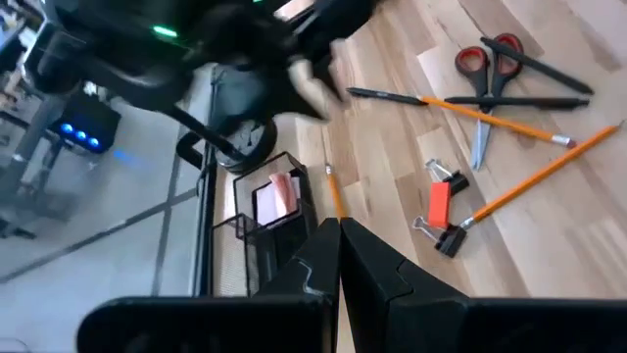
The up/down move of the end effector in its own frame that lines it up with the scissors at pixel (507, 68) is 5.2 cm up.
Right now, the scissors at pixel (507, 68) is 40.1 cm from the gripper tips.
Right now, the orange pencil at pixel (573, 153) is 33.0 cm from the gripper tips.
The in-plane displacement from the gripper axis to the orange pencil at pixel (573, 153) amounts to 25.1 cm to the right and 2.9 cm down.
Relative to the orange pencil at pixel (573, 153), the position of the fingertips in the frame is lower.
